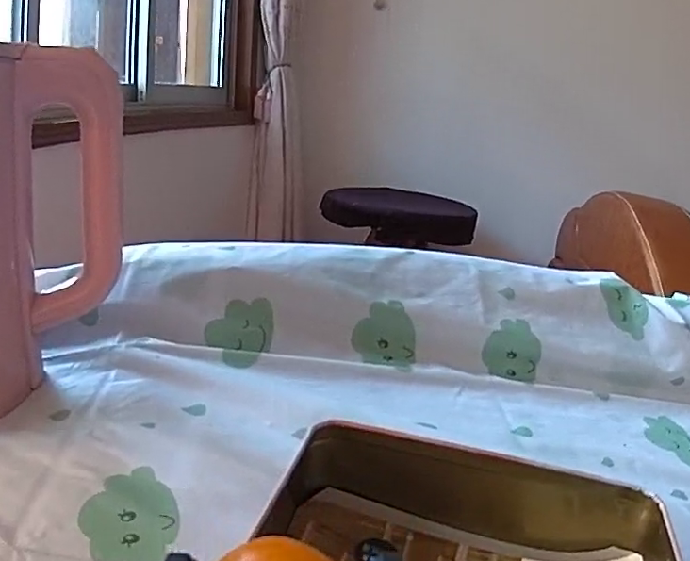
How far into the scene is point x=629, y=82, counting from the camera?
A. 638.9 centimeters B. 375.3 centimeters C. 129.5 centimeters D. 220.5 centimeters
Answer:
D. 220.5 centimeters
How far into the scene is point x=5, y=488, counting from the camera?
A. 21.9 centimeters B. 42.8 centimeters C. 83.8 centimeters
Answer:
A. 21.9 centimeters
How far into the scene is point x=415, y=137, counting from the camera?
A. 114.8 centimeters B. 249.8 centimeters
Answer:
B. 249.8 centimeters
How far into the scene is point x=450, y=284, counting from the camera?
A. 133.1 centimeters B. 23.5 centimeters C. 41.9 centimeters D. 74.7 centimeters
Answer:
C. 41.9 centimeters
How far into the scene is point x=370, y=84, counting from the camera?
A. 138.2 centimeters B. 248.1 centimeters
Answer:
B. 248.1 centimeters
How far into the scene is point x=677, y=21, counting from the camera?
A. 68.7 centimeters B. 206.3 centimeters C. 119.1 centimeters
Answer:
B. 206.3 centimeters
